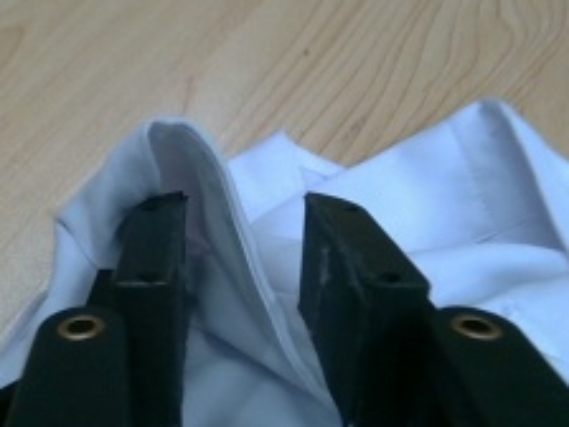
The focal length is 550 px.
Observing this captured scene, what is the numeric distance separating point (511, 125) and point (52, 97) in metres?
0.144

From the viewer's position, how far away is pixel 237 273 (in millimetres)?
111

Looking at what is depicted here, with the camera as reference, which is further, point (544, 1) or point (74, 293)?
point (544, 1)

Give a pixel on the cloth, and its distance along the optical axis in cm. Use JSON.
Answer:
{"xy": [542, 288], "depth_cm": 14.1}

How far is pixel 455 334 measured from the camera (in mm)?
73

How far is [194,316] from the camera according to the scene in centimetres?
12.9

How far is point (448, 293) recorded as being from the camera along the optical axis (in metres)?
0.147

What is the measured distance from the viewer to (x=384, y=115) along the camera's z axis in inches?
7.52

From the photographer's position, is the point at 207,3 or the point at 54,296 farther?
the point at 207,3

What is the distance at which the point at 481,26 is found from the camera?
22.0cm

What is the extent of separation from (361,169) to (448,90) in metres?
0.051

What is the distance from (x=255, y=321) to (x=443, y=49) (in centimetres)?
14.0

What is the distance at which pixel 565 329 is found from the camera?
0.445 ft

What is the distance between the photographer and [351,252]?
0.085m

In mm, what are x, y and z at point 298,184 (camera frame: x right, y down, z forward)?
(3, -9, 170)

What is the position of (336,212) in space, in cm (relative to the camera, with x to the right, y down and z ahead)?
(0.9, 0.0, 10.0)

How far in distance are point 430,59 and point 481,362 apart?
6.30 inches

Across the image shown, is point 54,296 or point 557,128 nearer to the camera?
point 54,296
